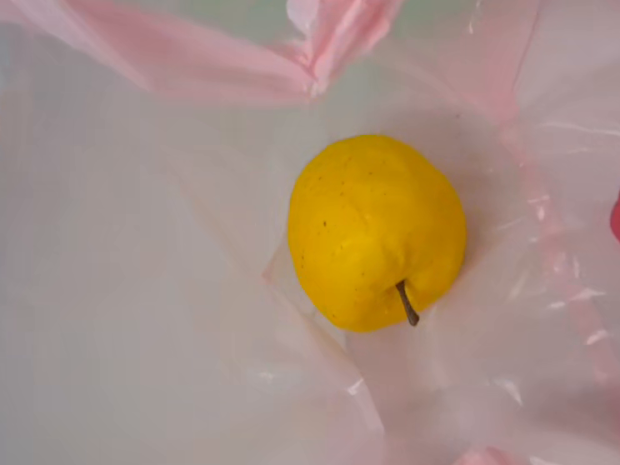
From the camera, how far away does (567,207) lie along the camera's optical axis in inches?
8.86

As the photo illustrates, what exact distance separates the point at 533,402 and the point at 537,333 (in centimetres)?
2.5

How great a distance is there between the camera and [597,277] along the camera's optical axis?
209mm

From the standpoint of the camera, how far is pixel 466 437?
22.7cm

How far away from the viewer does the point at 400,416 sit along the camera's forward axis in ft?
0.807

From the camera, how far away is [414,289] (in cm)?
22.2

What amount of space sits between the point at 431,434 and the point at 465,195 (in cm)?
10.1

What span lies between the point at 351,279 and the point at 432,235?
35 mm

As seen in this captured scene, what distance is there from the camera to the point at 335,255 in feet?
0.698

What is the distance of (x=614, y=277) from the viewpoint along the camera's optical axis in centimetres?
20.5

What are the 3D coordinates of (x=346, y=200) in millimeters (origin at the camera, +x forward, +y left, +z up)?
(212, -14, 12)

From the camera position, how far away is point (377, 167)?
0.698 ft

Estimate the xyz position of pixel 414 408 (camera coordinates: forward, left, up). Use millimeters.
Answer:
(243, -46, -72)

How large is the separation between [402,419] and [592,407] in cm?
8.0

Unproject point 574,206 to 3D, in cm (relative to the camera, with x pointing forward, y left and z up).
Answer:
(22.3, -11.0, 1.1)

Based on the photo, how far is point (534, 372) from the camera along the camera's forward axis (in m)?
0.215

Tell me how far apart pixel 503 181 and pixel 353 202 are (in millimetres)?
81
